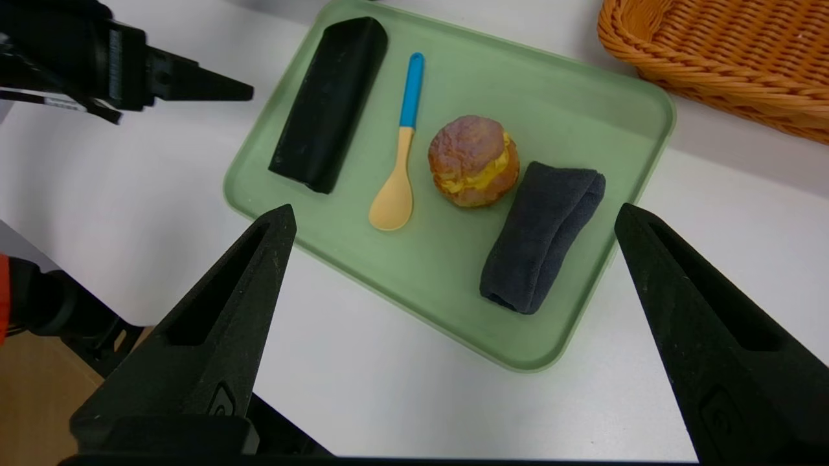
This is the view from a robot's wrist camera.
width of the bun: 7.4 centimetres.
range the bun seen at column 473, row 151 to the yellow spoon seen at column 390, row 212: 10.6 centimetres.
